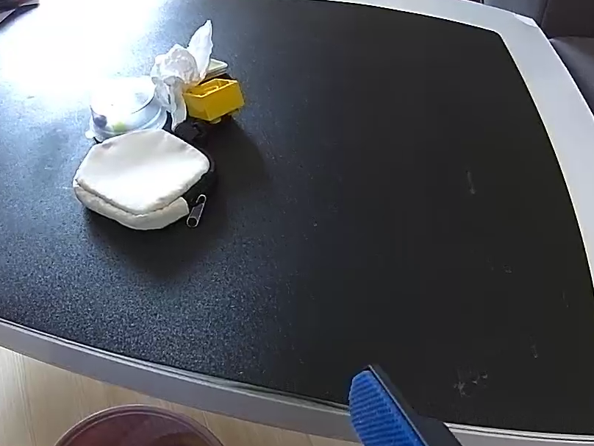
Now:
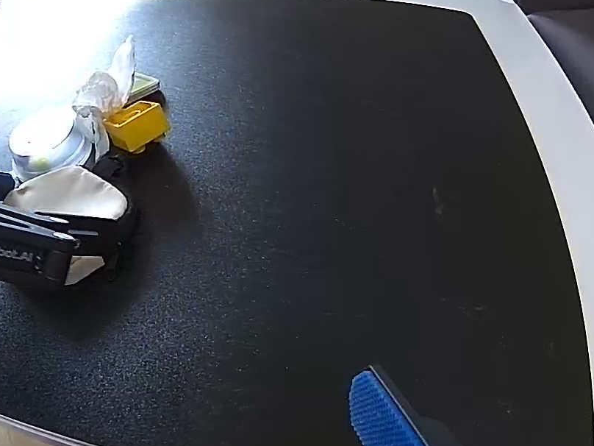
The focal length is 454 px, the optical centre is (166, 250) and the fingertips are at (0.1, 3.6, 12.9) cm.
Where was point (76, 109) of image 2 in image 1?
[158, 79]
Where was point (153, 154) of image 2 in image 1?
[225, 126]
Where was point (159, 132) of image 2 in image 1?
[235, 106]
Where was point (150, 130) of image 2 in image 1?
[227, 104]
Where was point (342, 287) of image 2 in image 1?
[390, 247]
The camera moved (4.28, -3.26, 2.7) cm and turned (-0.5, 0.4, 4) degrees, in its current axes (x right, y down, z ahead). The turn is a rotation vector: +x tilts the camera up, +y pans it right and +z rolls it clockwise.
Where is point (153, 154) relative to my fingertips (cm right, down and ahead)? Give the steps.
In image 1: (225, 126)
Lens distortion: small
With the camera's turn undone = (225, 126) rotated by (0.5, -0.4, -4) degrees = (213, 118)
Shift in x = 213 - 153 = 60 px
Pixels from centre = 213 - 166 = 47 px
Depth = (focal length × move right - pixels from centre × move ahead) / shift = (454 × 4.28 - 47 × 2.7) / 60 = (1943.12 - 126.9) / 60 = 1816.22 / 60 = 30.3 cm
Right of the camera = (x - centre x) × depth / focal length = (153 - 166) × 30.3 / 454 = -0.9 cm
Down from the camera = (y - centre y) × depth / focal length = (154 - 250) × 30.3 / 454 = -6.4 cm
Offset = (right, down, depth) - fingertips = (-0.9, -6.4, 30.3) - (0.1, 3.6, 12.9) = (-1.0, -10.0, 17.4) cm
Between the fingers? no
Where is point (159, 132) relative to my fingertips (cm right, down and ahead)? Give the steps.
In image 1: (235, 106)
Lens distortion: small
With the camera's turn undone = (235, 106) rotated by (0.5, -0.4, -4) degrees = (222, 97)
Shift in x = 222 - 159 = 63 px
Pixels from centre = 222 - 166 = 56 px
Depth = (focal length × move right - pixels from centre × move ahead) / shift = (454 × 4.28 - 56 × 2.7) / 63 = (1943.12 - 151.2) / 63 = 1791.92 / 63 = 28.4 cm
Right of the camera ≈ -0.4 cm
Down from the camera ≈ -7.6 cm
Offset = (right, down, depth) - fingertips = (-0.4, -7.6, 28.4) - (0.1, 3.6, 12.9) = (-0.5, -11.2, 15.5) cm
Between the fingers? no
